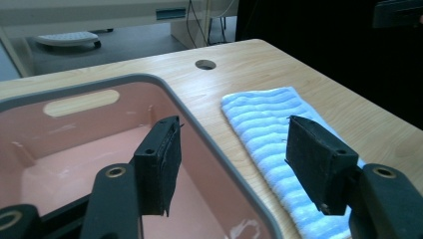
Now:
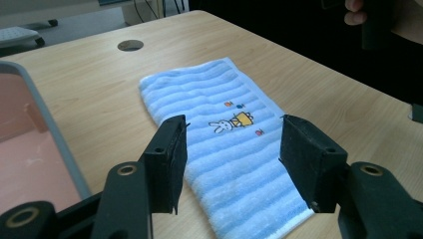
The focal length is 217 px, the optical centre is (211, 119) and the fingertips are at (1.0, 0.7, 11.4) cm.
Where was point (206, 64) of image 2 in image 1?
[273, 90]
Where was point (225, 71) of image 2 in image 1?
[291, 98]
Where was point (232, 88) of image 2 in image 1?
[297, 113]
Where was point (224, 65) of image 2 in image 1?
[289, 93]
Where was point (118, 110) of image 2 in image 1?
[204, 118]
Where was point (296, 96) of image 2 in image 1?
[351, 127]
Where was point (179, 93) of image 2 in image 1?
[255, 111]
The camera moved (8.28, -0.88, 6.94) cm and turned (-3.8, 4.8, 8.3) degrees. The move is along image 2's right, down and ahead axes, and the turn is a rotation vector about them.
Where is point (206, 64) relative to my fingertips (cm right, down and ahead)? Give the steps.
Match in image 1: (273, 90)
Lens distortion: small
With the camera's turn undone = (273, 90) rotated by (3.8, -4.8, -8.3) degrees = (249, 69)
Disparity in x = 249 - 206 = 43 px
Pixels from centre = 249 - 211 = 38 px
Depth = (focal length * move right - pixels from centre * move ahead) / disparity = (217 * 8.28 - 38 * 6.94) / 43 = (1796.76 - 263.72) / 43 = 1533.04 / 43 = 35.7 cm
Right of the camera = (x - centre x) * depth / focal length = (206 - 211) * 35.7 / 217 = -0.8 cm
Down from the camera = (y - centre y) * depth / focal length = (64 - 119) * 35.7 / 217 = -9.0 cm
From the fingertips = (right, down, depth) - fingertips = (-0.8, -9.0, 35.7) - (1.0, 0.7, 11.4) = (-1.8, -9.7, 24.3) cm
Is that point where the fingertips would close? no
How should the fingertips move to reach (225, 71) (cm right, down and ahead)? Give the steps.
Match in image 1: (291, 98)
Lens distortion: small
With the camera's turn undone = (291, 98) rotated by (3.8, -4.8, -8.3) degrees = (267, 74)
Disparity in x = 267 - 225 = 42 px
Pixels from centre = 267 - 211 = 56 px
Depth = (focal length * move right - pixels from centre * move ahead) / disparity = (217 * 8.28 - 56 * 6.94) / 42 = (1796.76 - 388.64) / 42 = 1408.12 / 42 = 33.5 cm
Right of the camera = (x - centre x) * depth / focal length = (225 - 211) * 33.5 / 217 = 2.2 cm
Down from the camera = (y - centre y) * depth / focal length = (71 - 119) * 33.5 / 217 = -7.4 cm
From the fingertips = (right, down, depth) - fingertips = (2.2, -7.4, 33.5) - (1.0, 0.7, 11.4) = (1.2, -8.1, 22.1) cm
Is that point where the fingertips would close? no
